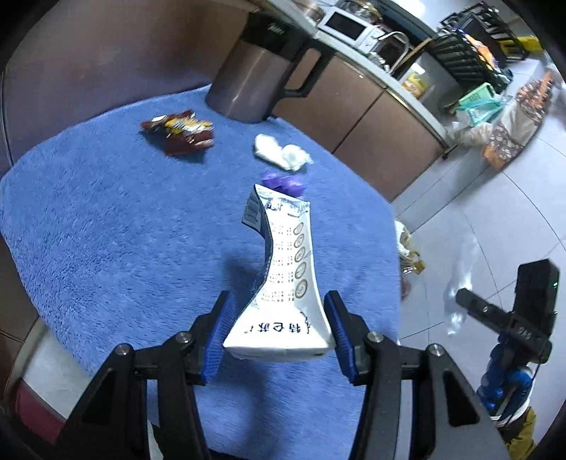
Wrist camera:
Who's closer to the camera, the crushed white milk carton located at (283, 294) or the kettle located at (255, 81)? the crushed white milk carton
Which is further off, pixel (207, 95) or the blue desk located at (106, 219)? pixel (207, 95)
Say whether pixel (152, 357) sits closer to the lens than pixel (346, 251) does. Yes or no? yes
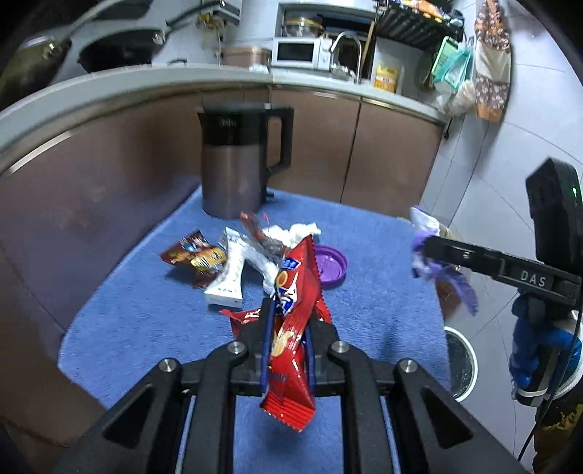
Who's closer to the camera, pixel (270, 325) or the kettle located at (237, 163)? pixel (270, 325)
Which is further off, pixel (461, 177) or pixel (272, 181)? pixel (272, 181)
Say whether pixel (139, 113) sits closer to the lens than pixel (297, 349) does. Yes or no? no
